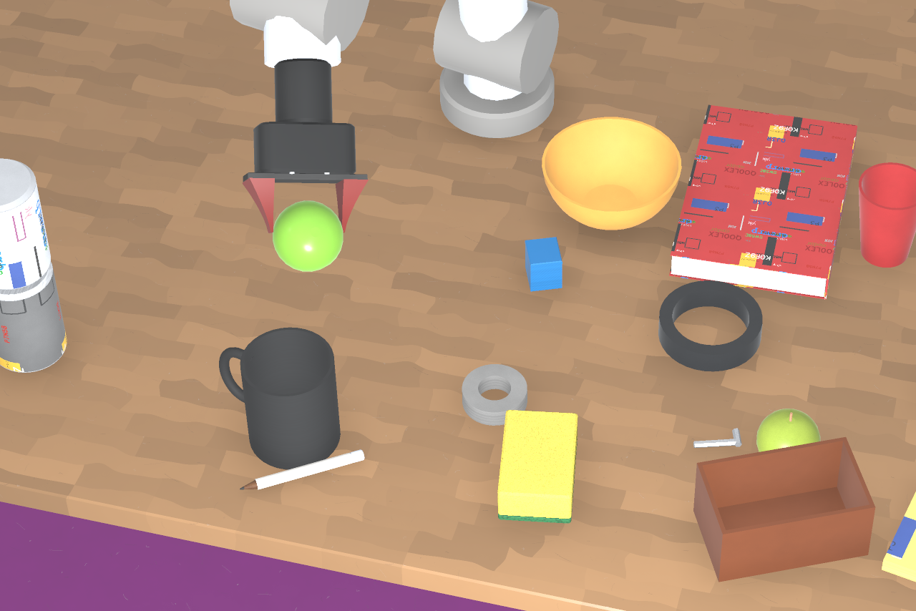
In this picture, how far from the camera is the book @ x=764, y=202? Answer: 2.57 meters
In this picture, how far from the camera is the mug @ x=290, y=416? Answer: 2.32 meters
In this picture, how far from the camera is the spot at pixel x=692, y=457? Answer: 2.38 meters
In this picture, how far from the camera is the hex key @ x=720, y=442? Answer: 2.38 meters
